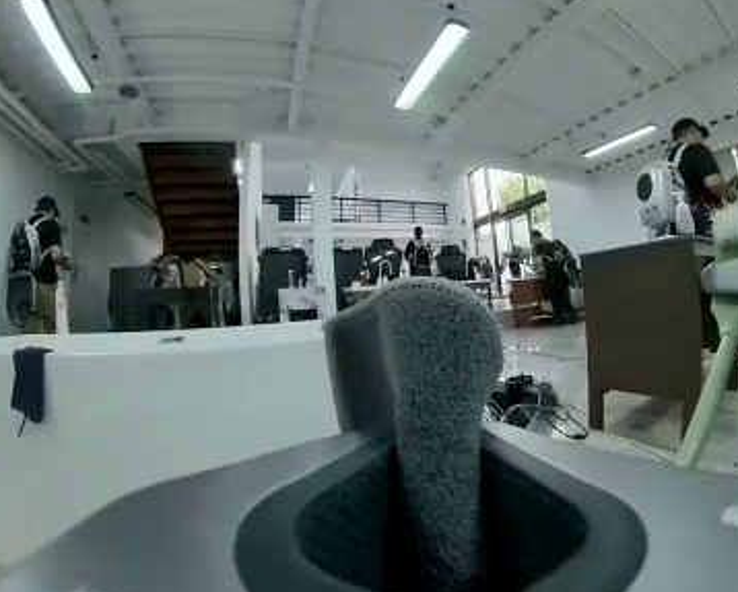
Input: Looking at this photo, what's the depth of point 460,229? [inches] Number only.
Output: 212.0
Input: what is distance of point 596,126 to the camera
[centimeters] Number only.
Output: 323.1
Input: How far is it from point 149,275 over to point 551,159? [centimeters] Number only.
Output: 566.0
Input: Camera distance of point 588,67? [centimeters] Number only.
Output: 222.3
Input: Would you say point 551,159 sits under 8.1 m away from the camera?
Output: yep
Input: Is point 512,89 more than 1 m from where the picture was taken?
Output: yep
